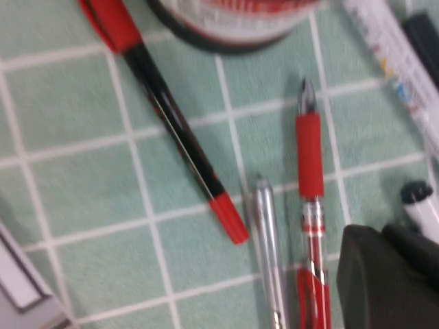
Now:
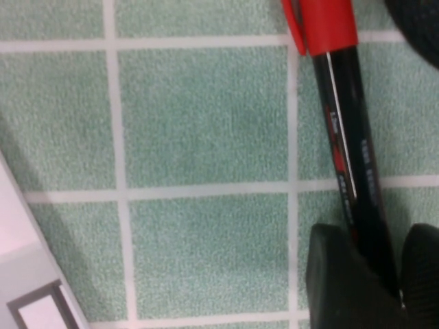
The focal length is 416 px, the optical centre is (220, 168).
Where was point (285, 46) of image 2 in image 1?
[104, 51]
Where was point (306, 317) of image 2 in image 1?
[159, 217]
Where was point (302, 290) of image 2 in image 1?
[153, 200]
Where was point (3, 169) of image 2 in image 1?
out of view
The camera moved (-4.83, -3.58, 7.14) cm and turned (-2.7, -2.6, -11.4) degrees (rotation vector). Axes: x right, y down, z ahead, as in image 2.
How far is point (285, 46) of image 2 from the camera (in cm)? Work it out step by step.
Same point in image 1: (104, 51)
Lens distortion: small
With the camera's turn undone = (104, 51) rotated by (2.7, 2.6, 11.4) degrees = (150, 12)
Shift in x = 150 − 285 = -135 px
Pixels from centre = 150 − 220 = -70 px
Depth = (focal length × move right − pixels from centre × move ahead) / shift = (416 × (-4.83) − (-70) × 7.14) / (-135) = (-2009.28 − (-499.8)) / (-135) = -1509.48 / (-135) = 11.2 cm
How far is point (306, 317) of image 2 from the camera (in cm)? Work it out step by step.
Same point in image 1: (159, 217)
Lens distortion: small
With the camera's turn undone = (159, 217) rotated by (2.7, 2.6, 11.4) degrees = (172, 186)
Shift in x = 172 − 306 = -134 px
Pixels from centre = 172 − 220 = -48 px
Depth = (focal length × move right − pixels from centre × move ahead) / shift = (416 × (-4.83) − (-48) × 7.14) / (-134) = (-2009.28 − (-342.72)) / (-134) = -1666.56 / (-134) = 12.4 cm
